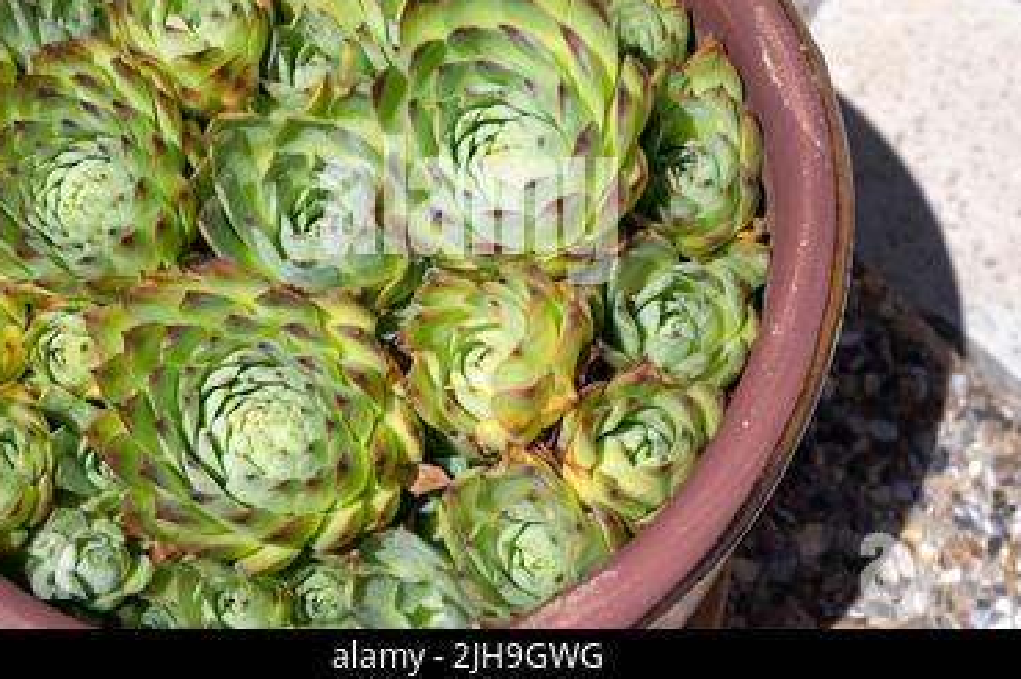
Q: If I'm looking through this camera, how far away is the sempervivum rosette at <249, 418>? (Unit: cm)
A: 80.6 centimeters
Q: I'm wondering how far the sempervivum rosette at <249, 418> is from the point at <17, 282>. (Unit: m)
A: 0.117 meters
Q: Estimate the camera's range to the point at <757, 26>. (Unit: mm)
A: 896 millimeters
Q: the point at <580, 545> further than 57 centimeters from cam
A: yes
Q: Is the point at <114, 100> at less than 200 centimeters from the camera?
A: yes
